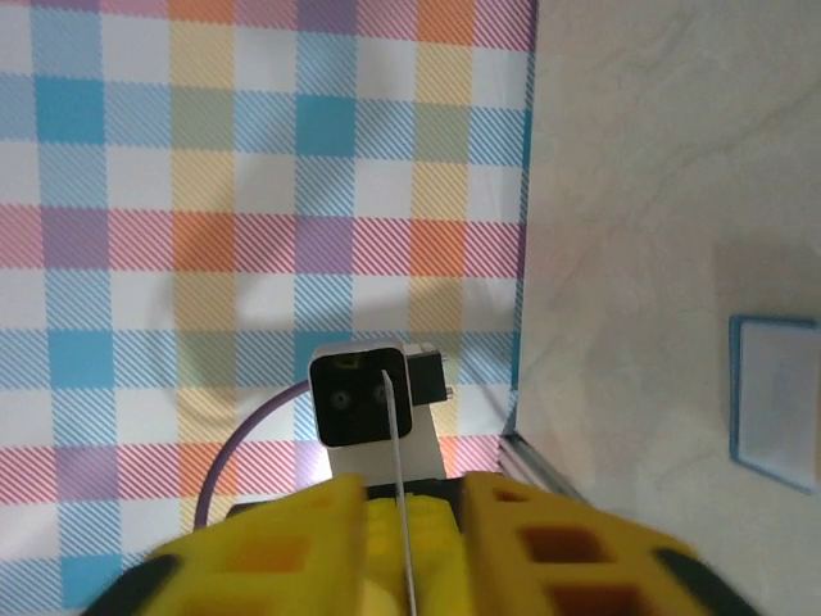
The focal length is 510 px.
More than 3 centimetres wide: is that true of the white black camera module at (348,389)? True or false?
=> true
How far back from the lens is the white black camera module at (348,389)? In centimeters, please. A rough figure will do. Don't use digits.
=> twenty-one centimetres
